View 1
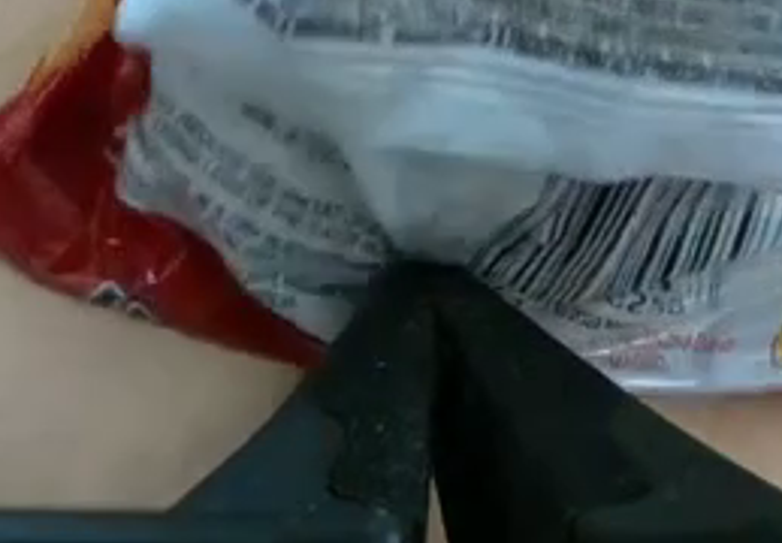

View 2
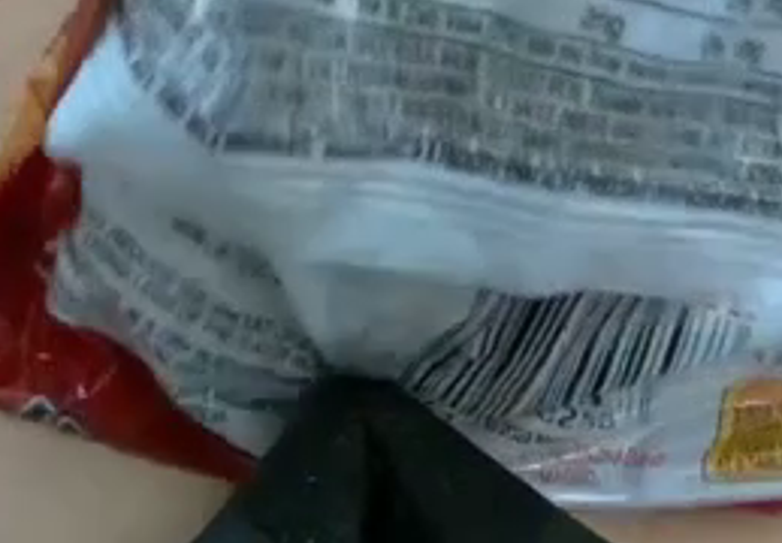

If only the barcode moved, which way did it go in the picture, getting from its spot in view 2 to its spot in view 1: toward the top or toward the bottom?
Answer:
Toward the top
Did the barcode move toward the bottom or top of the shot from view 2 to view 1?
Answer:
Top
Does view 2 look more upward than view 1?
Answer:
Yes
